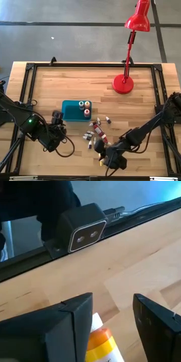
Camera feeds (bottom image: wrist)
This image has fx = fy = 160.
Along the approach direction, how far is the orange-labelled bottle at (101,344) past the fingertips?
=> 23 mm
